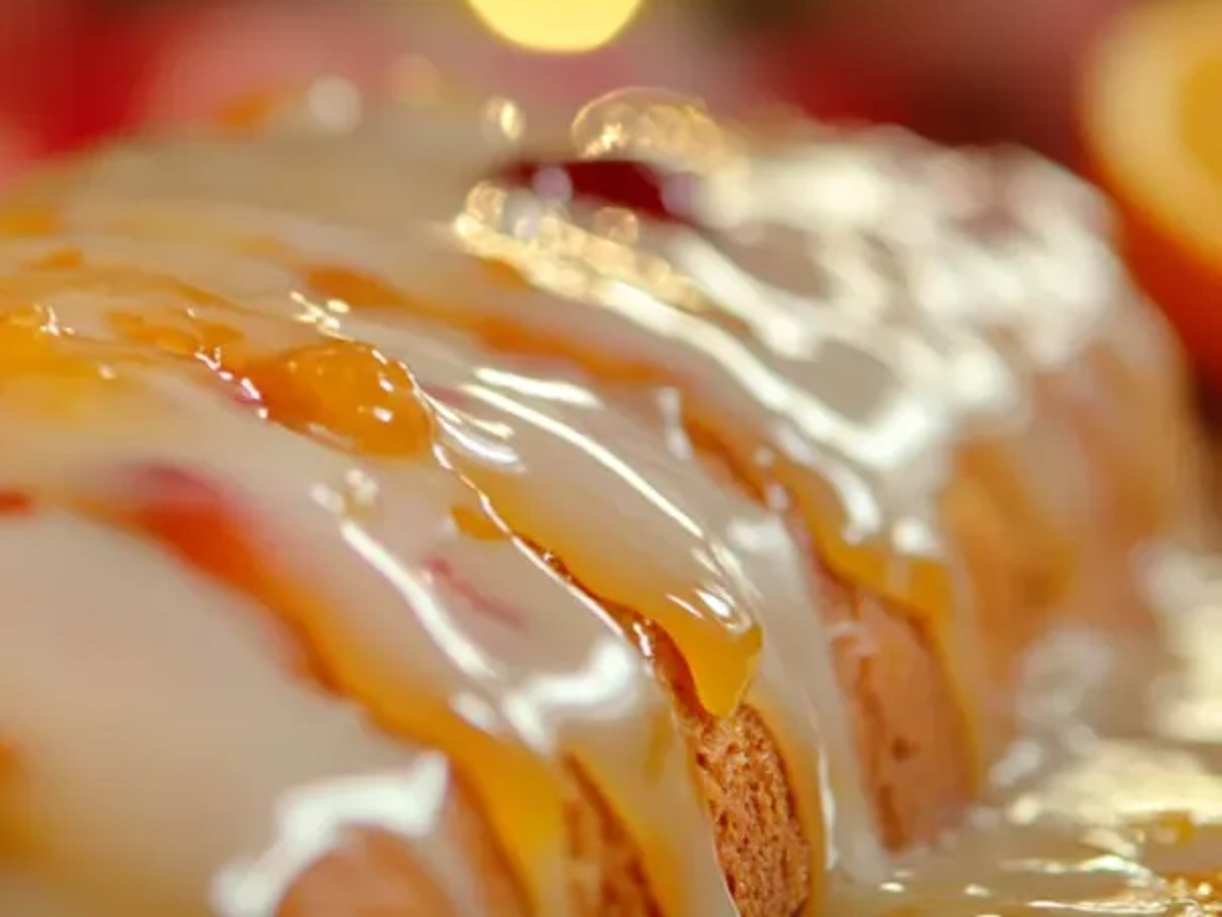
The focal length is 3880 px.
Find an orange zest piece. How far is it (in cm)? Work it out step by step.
Pixel: (346, 397)
Edges: (247, 367), (433, 426)
Span in the image = √((433 − 247)² + (426 − 367)²) = 195 px
Real span ≈ 1.2 cm
Distance = focal length × real span ÷ span in the image = 3880 × 1.2 ÷ 195 = 23.9 cm
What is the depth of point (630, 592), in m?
0.231
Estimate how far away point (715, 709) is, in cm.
23.2
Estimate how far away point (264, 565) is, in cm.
22.0
